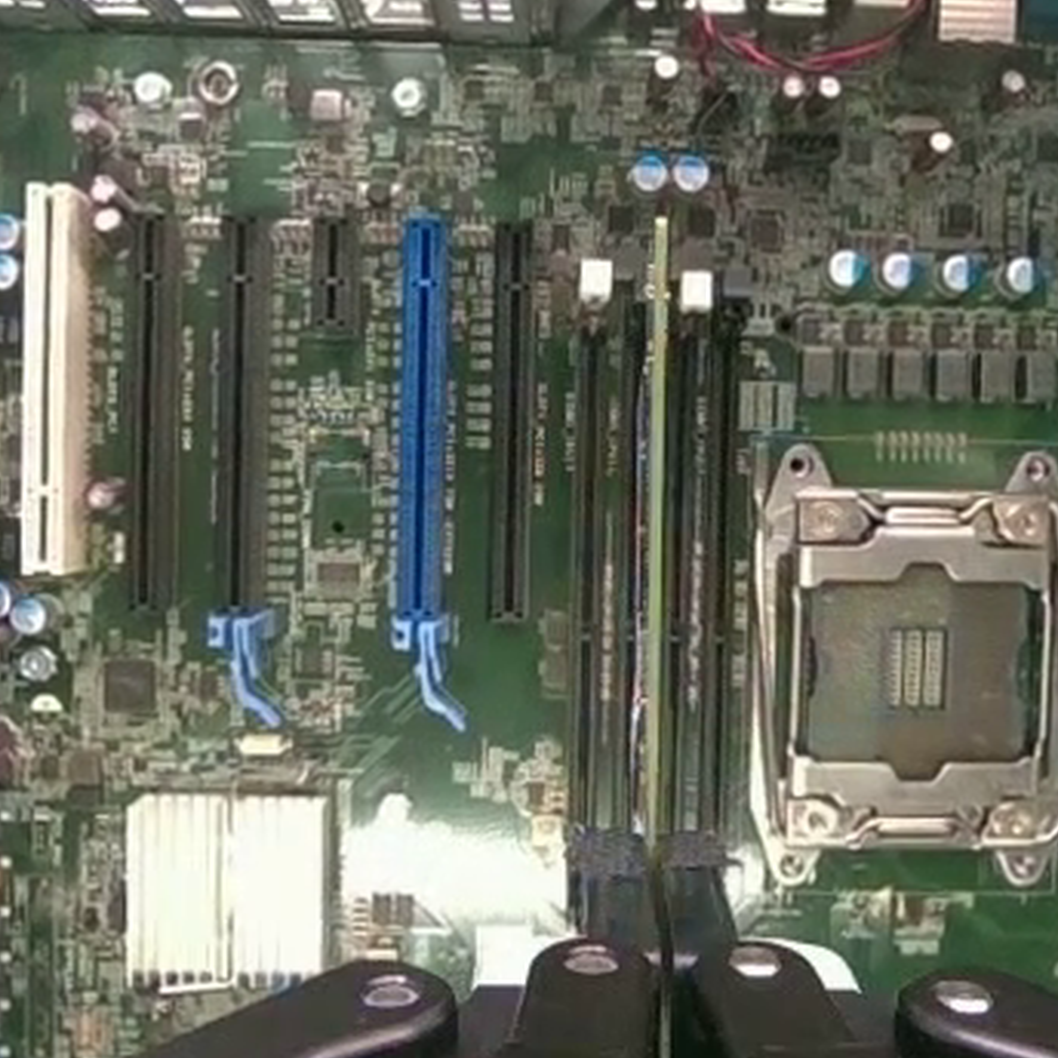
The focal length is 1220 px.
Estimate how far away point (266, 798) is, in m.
0.278
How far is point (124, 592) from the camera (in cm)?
28.0
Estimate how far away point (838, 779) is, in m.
0.282
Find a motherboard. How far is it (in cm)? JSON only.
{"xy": [472, 459], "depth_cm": 28.2}
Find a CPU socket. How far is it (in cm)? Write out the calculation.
Pixel: (918, 699)
Edges: (921, 490), (921, 847)
Apparent span = 847 - 490 = 357 px
Real span ≈ 8.4 cm
Depth = focal length * real span / apparent span = 1220 * 8.4 / 357 = 28.7 cm
